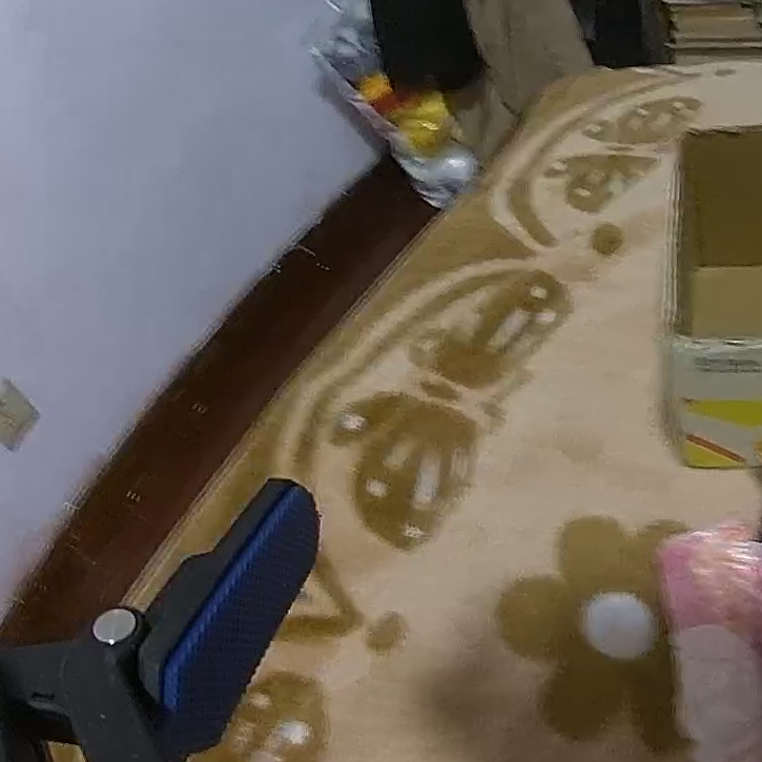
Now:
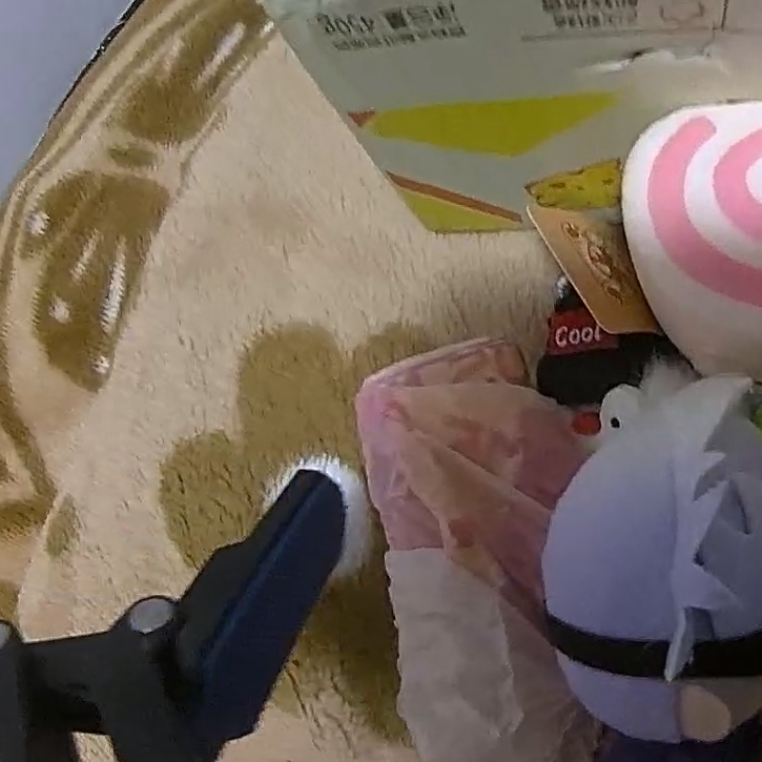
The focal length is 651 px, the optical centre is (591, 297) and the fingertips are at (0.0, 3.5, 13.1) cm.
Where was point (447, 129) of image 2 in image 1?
[729, 412]
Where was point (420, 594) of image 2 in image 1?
[703, 649]
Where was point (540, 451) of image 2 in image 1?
out of view
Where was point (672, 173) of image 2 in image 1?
out of view
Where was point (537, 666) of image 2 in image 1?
out of view
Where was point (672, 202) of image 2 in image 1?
out of view
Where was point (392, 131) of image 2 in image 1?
[700, 411]
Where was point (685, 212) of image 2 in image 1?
out of view
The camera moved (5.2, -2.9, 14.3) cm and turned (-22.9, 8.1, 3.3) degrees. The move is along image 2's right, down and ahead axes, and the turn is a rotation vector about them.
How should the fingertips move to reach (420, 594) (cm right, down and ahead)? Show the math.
Same point in image 1: (703, 649)
Lens distortion: too large to triangulate
Estimated depth ~ 13.2 cm
Right of the camera ~ -3.8 cm
Down from the camera ~ 6.7 cm
From the fingertips = (right, down, depth) - fingertips = (-3.8, 6.7, 13.2) - (0.0, 3.5, 13.1) = (-3.8, 3.2, 0.1) cm
If I closed now, would that point be between the fingertips? no
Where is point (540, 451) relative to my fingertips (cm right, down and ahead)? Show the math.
Same point in image 1: out of view, so can't triangulate
Estimated depth ~ 14.3 cm
Right of the camera = (x - centre x) * depth / focal length = (540 - 591) * 14.3 / 651 = -1.1 cm
Down from the camera = (y - centre y) * depth / focal length = (451 - 297) * 14.3 / 651 = 3.4 cm
From the fingertips = (right, down, depth) - fingertips = (-1.1, 3.4, 14.3) - (0.0, 3.5, 13.1) = (-1.1, -0.1, 1.2) cm
If I closed now, would that point be between the fingertips? maybe
